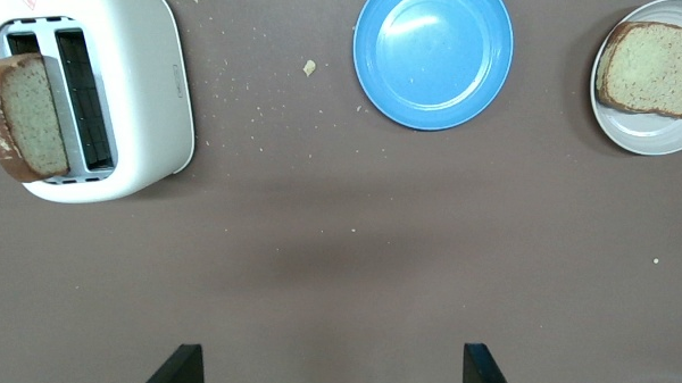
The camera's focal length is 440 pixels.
Prompt: How much farther forward along the gripper's axis is the bread slice near column 30, row 142 than the fingertips? In meters, please.
Response: 0.211 m

Prompt: gap between jaw tips and the toaster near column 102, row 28? In meters, please.
Response: 0.377 m

Prompt: Which side of the fingers is the bread slice near column 30, row 142 on, and how far over? In meters, please.
Response: left by 0.270 m

Prompt: Looking through the gripper camera, what's the vertical distance between the gripper's aim line and the bread slice near column 30, row 142? In meters, please.
Response: up by 0.081 m

